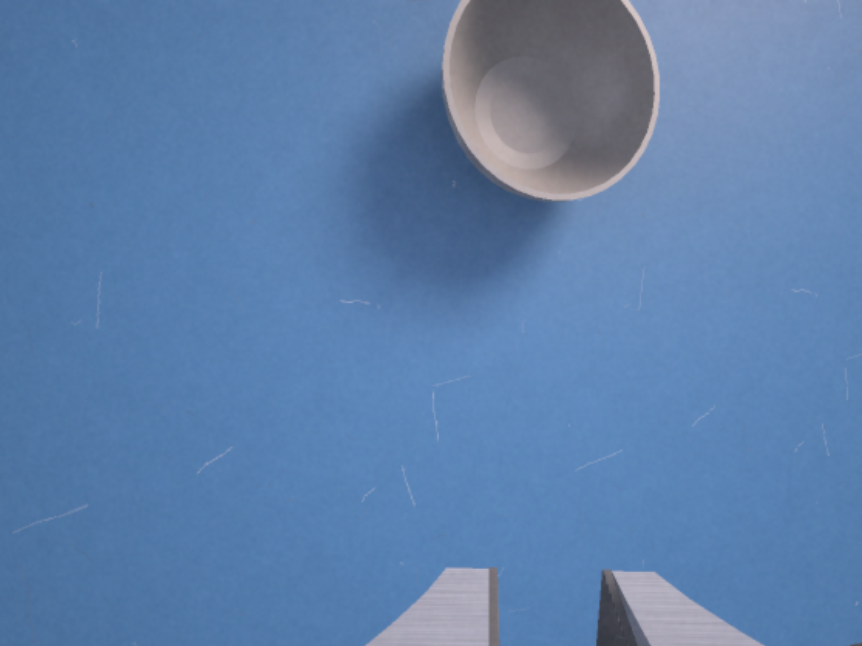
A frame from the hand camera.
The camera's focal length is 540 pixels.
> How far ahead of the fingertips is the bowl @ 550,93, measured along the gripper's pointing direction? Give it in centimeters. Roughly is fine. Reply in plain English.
Along the gripper's pointing direction, the bowl @ 550,93 lies ahead of the fingertips by 26 centimeters.
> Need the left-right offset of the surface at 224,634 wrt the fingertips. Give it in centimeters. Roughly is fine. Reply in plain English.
Seen from the wrist camera, the surface at 224,634 is offset from the fingertips by 15 centimeters to the left.
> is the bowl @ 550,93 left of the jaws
No
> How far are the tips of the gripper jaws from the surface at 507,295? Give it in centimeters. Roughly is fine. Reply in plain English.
The gap from the gripper tips to the surface at 507,295 is around 24 centimeters.
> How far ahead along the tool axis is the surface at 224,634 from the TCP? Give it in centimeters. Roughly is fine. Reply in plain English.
For the fingertips to be even with the surface at 224,634, the arm must advance 16 centimeters.
